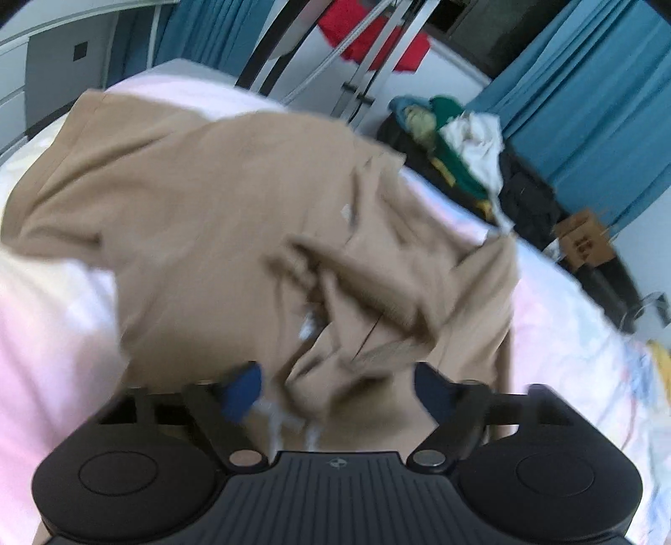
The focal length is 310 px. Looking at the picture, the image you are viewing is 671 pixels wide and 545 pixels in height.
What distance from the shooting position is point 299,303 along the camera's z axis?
0.179 m

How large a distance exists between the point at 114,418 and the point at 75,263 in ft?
0.421

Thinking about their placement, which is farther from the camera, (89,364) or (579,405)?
(579,405)

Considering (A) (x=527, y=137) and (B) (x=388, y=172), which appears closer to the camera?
(B) (x=388, y=172)

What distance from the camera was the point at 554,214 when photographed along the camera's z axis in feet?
3.566

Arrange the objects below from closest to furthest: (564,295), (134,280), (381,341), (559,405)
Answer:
1. (559,405)
2. (134,280)
3. (381,341)
4. (564,295)

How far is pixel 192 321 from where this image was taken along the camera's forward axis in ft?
0.501

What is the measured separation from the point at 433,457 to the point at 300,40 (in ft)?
3.659

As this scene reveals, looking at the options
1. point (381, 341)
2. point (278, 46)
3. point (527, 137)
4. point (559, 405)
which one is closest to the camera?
point (559, 405)

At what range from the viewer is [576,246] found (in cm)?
135.8

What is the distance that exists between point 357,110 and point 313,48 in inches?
22.59

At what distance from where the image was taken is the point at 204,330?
0.154 m

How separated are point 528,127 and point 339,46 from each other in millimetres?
1043

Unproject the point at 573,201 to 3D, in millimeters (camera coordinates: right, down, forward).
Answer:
(1365, -528, 1395)

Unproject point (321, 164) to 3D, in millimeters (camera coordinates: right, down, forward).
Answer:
(-15, -105, 243)

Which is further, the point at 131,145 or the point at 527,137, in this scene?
the point at 527,137

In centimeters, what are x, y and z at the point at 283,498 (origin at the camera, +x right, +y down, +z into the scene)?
(-1.1, 4.0, 5.1)

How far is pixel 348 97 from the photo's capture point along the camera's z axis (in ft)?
2.991

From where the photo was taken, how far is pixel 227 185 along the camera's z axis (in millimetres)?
190

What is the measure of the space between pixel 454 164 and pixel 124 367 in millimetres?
1094

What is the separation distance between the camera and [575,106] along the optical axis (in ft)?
3.288

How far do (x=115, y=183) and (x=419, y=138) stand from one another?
3.744 feet

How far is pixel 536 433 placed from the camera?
63 millimetres
